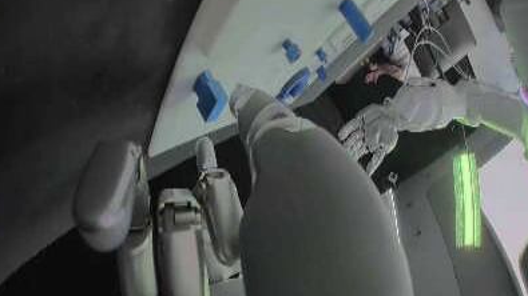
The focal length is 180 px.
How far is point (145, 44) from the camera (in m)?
0.073
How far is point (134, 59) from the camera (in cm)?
7.4
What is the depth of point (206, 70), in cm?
11.7
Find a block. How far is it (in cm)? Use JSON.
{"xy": [211, 95], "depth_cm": 11.3}
